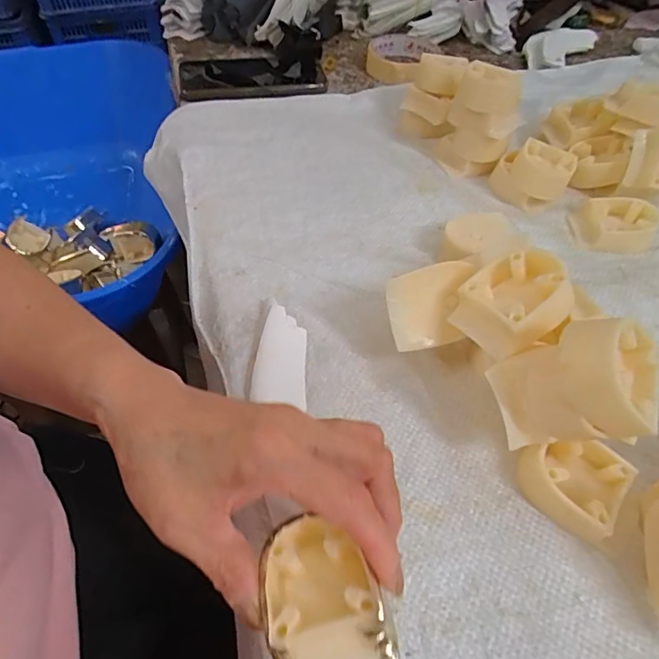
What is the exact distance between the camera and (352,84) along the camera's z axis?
577mm

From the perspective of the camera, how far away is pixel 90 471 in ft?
1.16

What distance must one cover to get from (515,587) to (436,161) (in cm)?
36.9

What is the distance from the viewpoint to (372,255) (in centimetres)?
38.3

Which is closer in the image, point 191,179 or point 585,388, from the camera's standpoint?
point 585,388

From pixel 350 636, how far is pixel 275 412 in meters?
0.09

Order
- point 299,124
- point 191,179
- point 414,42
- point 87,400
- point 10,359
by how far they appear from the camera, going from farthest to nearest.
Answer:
point 414,42
point 299,124
point 191,179
point 10,359
point 87,400

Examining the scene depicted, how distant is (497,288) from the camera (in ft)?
0.96

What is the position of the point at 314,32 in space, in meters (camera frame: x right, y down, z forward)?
(-0.020, -0.374, 0.616)

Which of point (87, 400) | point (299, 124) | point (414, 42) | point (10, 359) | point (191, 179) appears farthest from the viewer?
point (414, 42)

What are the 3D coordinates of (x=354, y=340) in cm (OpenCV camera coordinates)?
(1.6, 0.8, 33.4)

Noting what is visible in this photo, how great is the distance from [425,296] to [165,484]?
18.4 cm

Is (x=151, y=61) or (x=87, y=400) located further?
(x=151, y=61)

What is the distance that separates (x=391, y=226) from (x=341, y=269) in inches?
2.84

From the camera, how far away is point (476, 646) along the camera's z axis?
22.6 centimetres

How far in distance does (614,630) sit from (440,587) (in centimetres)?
8.2

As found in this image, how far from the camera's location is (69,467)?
349 mm

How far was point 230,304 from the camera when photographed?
0.35 m

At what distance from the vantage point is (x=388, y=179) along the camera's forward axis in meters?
0.45

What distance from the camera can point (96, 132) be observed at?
84.8 centimetres

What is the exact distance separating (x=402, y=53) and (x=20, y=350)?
57.9 centimetres

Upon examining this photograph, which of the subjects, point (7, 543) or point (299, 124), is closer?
point (7, 543)

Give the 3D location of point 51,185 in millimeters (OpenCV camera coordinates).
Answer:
(-499, -257, 847)
